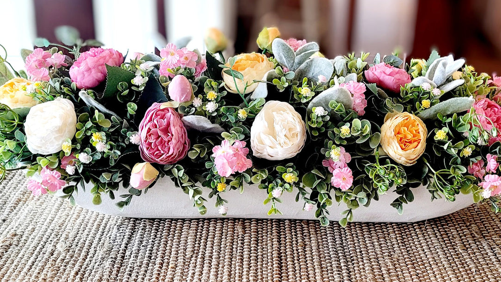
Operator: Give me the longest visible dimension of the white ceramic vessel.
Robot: 512 mm.
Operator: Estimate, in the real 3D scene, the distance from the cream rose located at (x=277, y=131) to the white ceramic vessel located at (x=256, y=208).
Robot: 168 mm.
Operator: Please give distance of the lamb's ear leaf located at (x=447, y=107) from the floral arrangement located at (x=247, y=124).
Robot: 236 mm.
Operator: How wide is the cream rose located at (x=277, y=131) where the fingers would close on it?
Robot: 67 mm.
